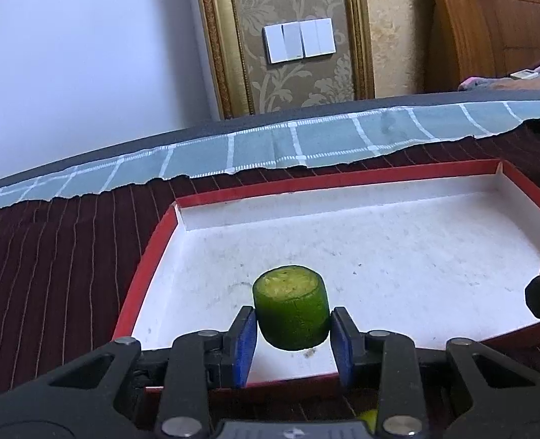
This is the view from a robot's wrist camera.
**Tell me whether point (496, 395) is closer to the camera than point (39, 49). True or false?**
True.

**How far away does point (413, 99) sit from the point where this was shot, in centimeters? Just the number.**
59.2

**distance camera point (188, 172)
[centimeters] Just the number.**
47.1

**Compare the depth of point (512, 70) and point (453, 174); which is closer to the camera?**
point (453, 174)

**How far does the camera sit from point (149, 233), in centimeters? Just the number.**
36.0

**What's the straight distance from point (188, 172) over to point (149, 233), in centimeters? Just the number.**
13.4

**Point (512, 70) to point (453, 174), how far, in centimeters? Just the number.**
102.2

